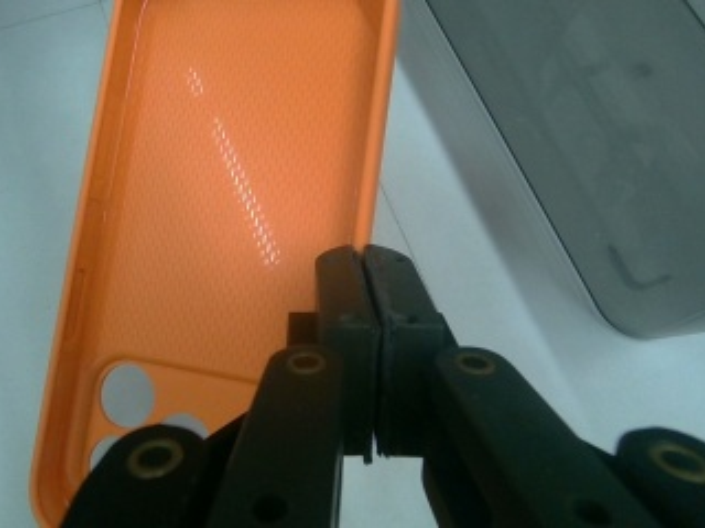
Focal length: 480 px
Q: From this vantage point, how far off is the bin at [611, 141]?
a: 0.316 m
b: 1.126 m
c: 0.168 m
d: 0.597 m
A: c
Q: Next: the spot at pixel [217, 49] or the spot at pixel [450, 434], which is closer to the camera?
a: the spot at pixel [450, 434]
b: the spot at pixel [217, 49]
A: a
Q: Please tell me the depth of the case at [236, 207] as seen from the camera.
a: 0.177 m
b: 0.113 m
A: b
